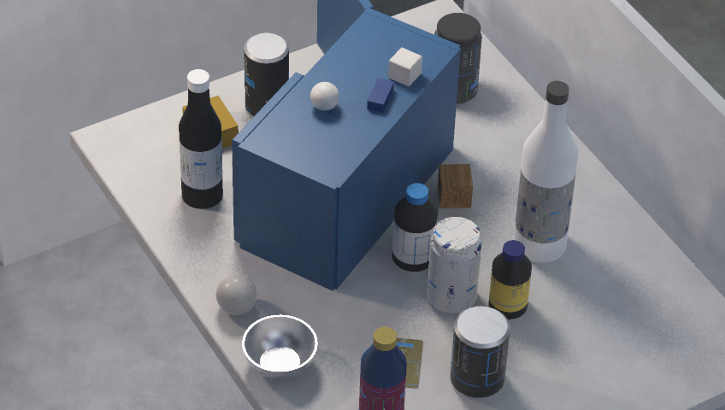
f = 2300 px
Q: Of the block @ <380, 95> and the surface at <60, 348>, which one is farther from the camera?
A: The surface at <60, 348>
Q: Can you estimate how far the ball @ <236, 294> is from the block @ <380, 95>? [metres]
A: Around 0.34 meters
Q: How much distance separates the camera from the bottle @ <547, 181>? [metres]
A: Around 3.15 meters
